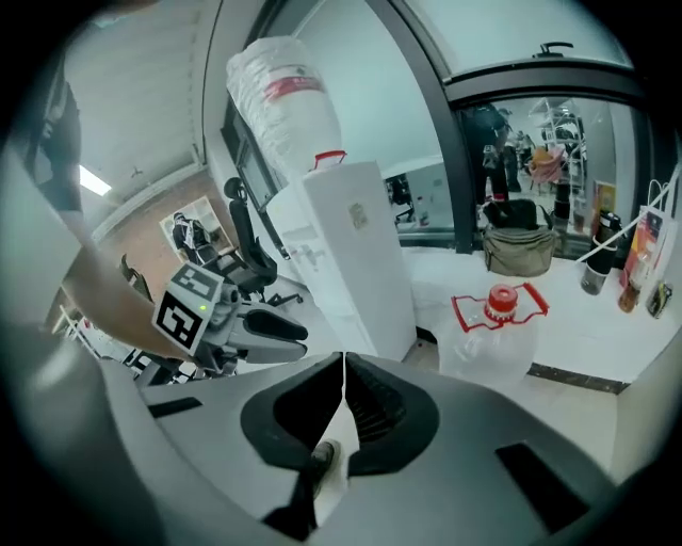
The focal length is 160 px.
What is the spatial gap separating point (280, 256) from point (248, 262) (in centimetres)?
71.6

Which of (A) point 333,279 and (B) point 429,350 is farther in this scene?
(B) point 429,350

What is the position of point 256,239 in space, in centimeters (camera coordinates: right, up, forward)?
(-73.3, 28.2, 121.8)

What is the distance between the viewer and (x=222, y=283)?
0.191 meters

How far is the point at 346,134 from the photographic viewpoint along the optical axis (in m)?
0.776

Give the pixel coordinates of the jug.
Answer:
(493,331)

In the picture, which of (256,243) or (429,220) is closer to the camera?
(429,220)

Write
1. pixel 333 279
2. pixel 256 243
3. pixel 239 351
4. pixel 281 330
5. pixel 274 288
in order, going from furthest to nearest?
pixel 274 288
pixel 256 243
pixel 333 279
pixel 281 330
pixel 239 351

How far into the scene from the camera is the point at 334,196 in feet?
1.157

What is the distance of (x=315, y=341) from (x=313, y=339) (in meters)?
0.037

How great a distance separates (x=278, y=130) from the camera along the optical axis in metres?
0.314

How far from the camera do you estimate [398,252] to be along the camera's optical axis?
0.558m

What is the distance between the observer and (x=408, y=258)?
2.631ft

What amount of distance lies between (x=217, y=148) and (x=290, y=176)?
2.773 metres

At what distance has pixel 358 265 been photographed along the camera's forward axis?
0.436 meters

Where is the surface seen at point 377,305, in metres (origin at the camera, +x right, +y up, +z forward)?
(0.109, -0.107, 0.525)

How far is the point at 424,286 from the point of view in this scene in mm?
617

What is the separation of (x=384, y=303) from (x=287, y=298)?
48.65 inches
